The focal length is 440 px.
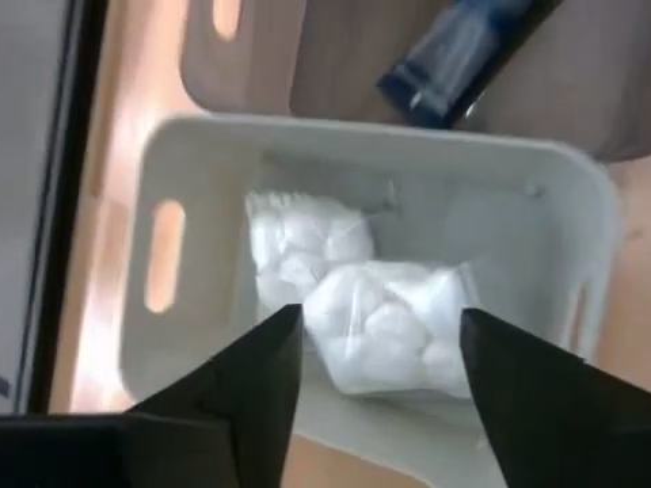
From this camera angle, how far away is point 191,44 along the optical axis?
0.647ft

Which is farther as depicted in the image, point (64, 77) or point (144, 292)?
point (64, 77)

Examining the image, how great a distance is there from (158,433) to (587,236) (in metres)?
0.16

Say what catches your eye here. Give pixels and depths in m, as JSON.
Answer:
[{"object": "pale tray", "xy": [176, 176], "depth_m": 0.217}]

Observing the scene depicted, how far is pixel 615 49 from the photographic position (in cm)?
19.5

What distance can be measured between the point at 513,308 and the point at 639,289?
2.18 inches

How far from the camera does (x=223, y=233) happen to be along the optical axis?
10.09 inches

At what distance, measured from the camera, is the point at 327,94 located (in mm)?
253

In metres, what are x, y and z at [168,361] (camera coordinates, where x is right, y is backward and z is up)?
(-0.081, -0.229, -0.061)

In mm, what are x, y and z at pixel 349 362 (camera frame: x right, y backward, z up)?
(12, -212, -57)

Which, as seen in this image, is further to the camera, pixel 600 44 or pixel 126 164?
pixel 126 164

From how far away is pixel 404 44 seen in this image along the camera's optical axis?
23.4cm

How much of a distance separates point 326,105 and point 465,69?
0.08 m

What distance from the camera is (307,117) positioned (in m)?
0.26

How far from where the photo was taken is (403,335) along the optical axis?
0.20 metres

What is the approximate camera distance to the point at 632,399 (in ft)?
0.20

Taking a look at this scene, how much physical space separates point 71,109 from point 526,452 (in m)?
0.36

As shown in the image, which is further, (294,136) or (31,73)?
(31,73)
